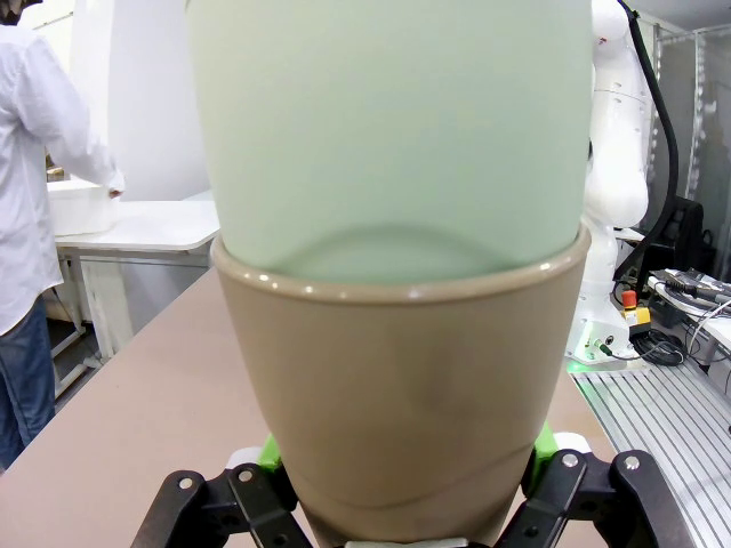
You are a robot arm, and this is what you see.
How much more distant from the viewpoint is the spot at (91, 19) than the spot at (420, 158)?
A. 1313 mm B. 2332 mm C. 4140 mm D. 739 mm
A
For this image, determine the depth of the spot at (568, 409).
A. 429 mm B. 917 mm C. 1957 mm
A
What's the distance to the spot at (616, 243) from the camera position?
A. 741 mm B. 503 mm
A
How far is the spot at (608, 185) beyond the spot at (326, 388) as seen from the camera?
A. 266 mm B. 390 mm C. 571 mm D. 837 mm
C
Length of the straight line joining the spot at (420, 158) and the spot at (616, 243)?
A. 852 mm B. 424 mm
A
